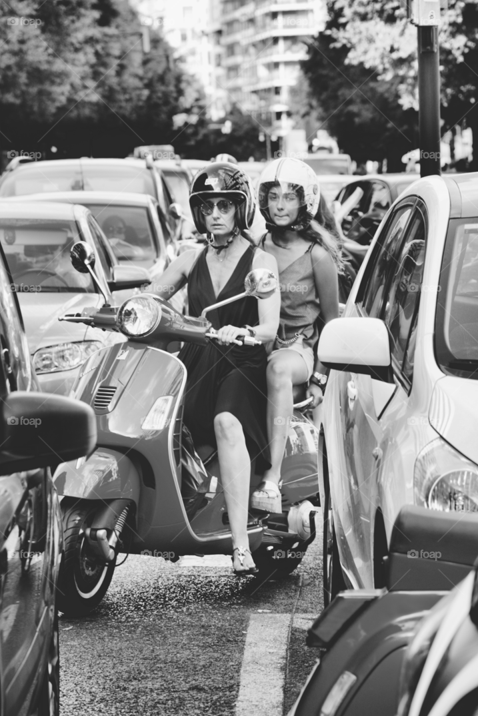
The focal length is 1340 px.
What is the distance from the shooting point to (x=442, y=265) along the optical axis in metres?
4.27

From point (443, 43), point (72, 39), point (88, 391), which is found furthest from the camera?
point (72, 39)

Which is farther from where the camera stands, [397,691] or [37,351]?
[37,351]

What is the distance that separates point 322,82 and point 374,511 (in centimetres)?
5541

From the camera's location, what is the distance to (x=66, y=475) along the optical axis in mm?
5553

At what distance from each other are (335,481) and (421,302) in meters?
1.00

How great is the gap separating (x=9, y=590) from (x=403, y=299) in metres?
2.05

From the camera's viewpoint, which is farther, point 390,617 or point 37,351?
point 37,351

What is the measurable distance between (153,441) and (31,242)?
4.50 metres

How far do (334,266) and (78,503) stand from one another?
1822mm

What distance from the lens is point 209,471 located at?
5.91 meters

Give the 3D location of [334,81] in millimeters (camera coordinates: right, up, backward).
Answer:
(3989, 11573, -56147)

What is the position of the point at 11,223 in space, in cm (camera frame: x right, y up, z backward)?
(-167, 99, -984)

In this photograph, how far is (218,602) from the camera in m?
5.90

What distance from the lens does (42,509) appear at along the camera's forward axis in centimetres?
359

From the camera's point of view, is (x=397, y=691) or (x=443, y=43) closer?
(x=397, y=691)

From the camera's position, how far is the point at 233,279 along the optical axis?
19.7ft

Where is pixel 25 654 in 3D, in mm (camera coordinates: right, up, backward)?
(-521, -722, -3241)

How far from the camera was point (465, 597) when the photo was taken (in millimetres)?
1851

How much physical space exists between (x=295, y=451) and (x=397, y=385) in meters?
2.06

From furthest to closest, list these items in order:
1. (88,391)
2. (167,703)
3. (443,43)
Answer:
(443,43)
(88,391)
(167,703)

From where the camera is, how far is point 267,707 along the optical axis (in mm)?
4475

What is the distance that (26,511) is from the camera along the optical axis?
11.0 feet
